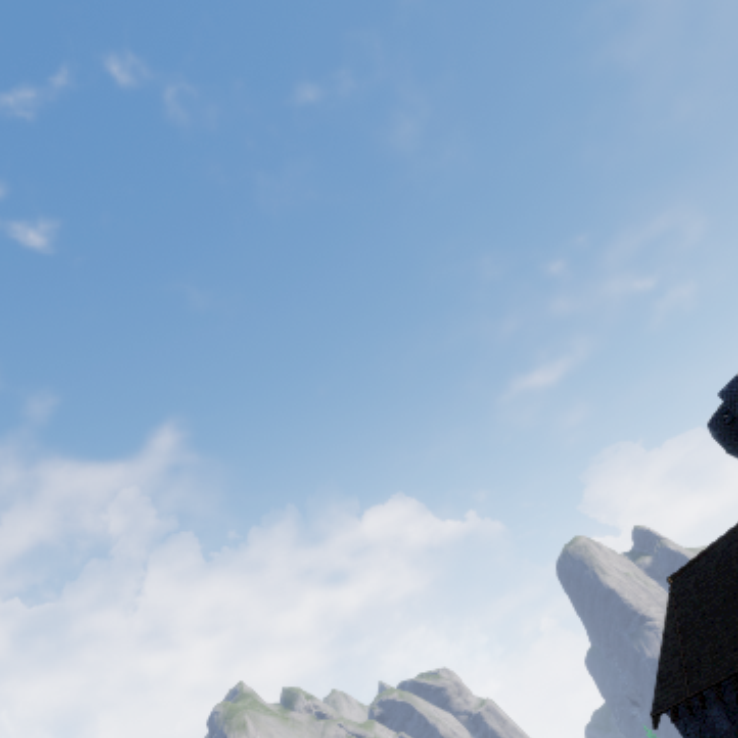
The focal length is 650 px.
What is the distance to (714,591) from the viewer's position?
35.8 metres

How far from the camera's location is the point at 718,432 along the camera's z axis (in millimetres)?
30975

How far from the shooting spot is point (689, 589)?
37758mm

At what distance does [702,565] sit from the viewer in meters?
37.4

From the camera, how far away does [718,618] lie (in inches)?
1374
